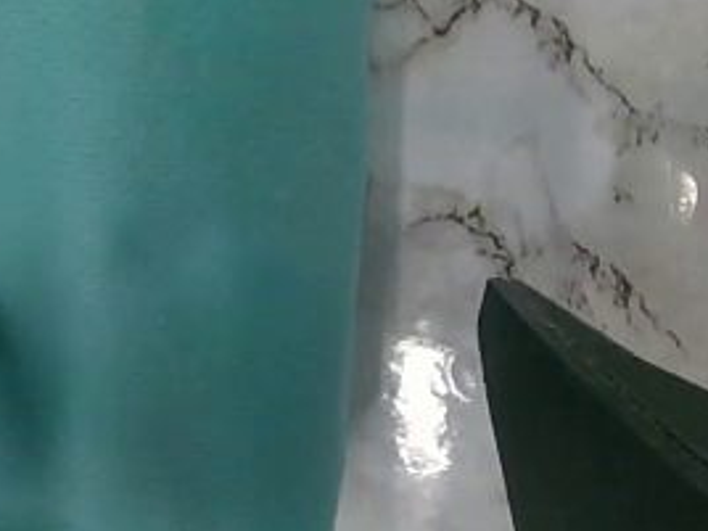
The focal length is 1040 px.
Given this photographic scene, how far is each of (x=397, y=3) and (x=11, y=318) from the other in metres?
0.076

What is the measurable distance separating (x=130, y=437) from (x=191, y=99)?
48 millimetres

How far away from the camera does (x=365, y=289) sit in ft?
0.588

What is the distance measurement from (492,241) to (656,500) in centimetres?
8.9

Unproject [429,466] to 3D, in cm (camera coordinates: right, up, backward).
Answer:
(1.3, -3.5, -18.8)

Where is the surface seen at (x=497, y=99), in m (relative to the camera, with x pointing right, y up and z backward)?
(0.023, 0.027, -0.165)

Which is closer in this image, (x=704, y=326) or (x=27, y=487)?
(x=27, y=487)

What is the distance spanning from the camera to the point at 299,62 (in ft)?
0.461

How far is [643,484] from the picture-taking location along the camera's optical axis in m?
0.091

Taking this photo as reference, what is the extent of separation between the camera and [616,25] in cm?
15.9

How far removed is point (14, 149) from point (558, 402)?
7.4 cm

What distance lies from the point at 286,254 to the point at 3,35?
4.9 centimetres

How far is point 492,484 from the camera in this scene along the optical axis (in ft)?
0.615

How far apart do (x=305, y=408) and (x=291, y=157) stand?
38mm

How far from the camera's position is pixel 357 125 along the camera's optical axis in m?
0.153

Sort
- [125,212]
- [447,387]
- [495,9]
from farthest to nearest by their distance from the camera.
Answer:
[447,387]
[495,9]
[125,212]

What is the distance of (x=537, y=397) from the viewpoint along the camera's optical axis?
12.2 cm

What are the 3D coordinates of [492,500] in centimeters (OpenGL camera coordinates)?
(2.4, -4.1, -18.8)

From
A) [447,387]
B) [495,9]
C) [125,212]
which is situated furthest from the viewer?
[447,387]

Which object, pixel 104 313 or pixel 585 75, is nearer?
pixel 104 313

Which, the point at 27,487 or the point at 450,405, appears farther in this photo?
the point at 450,405

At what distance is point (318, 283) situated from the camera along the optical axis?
153mm

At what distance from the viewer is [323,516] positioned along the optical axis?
163 mm
